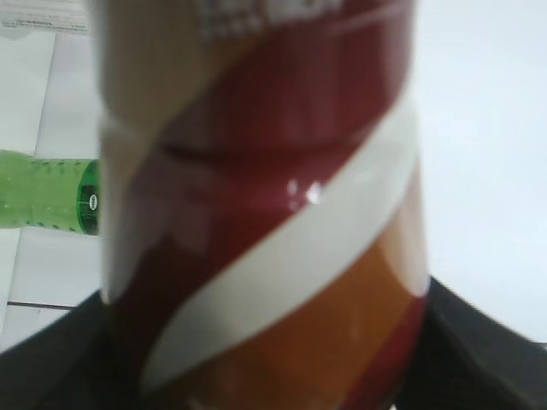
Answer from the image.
From the surface at (53, 63) to the surface at (67, 267) it is 19.0 cm.
Looking through the camera, the surface at (433, 142) is about 42.7 cm away.
From the viewpoint of this photo, the surface at (53, 63) is 39.6 cm away.
